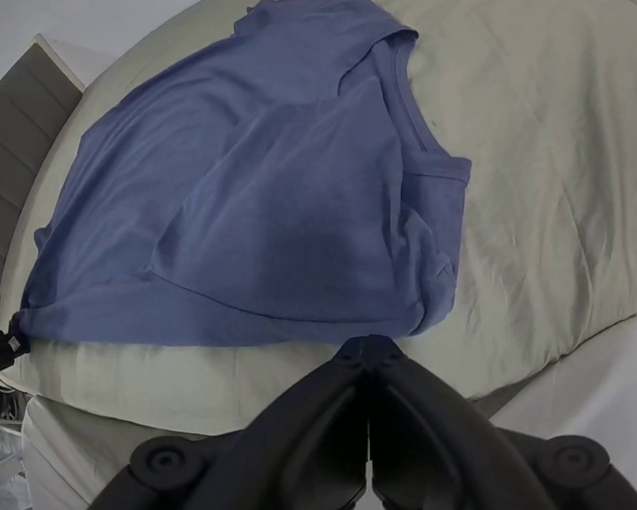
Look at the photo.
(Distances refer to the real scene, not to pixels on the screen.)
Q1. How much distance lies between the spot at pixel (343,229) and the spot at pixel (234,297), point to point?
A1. about 93 millimetres

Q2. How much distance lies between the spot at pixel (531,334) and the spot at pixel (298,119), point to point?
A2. about 239 millimetres

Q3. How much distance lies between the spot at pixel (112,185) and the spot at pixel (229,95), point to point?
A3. about 201 millimetres

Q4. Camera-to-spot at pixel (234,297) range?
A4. about 210 millimetres

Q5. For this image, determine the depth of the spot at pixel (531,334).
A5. about 130 millimetres

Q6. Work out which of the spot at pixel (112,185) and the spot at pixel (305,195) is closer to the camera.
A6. the spot at pixel (305,195)

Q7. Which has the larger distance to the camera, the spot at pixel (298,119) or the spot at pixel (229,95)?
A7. the spot at pixel (229,95)

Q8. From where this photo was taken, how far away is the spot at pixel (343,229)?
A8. about 190 millimetres

